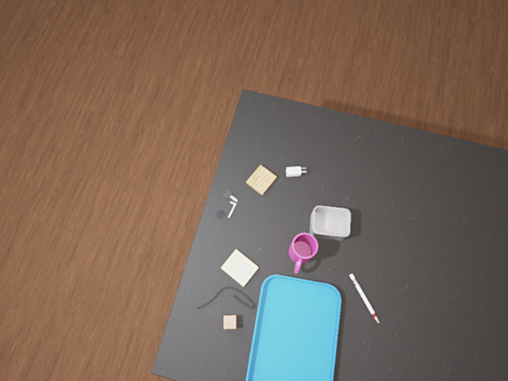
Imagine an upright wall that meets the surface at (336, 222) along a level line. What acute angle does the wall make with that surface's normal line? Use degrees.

0

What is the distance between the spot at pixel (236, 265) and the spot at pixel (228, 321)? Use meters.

0.15

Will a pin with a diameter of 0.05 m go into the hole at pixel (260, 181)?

no

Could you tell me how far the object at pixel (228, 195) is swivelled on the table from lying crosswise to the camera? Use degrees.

38

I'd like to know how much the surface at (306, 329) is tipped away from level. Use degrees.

0

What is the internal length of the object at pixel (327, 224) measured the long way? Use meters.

0.10

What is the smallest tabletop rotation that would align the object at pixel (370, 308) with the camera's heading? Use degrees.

25

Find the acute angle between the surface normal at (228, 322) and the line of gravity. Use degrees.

0

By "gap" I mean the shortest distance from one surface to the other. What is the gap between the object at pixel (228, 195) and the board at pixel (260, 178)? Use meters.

0.05

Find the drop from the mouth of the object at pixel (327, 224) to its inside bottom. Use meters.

0.06

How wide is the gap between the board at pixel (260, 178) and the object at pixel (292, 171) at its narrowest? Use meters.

0.03

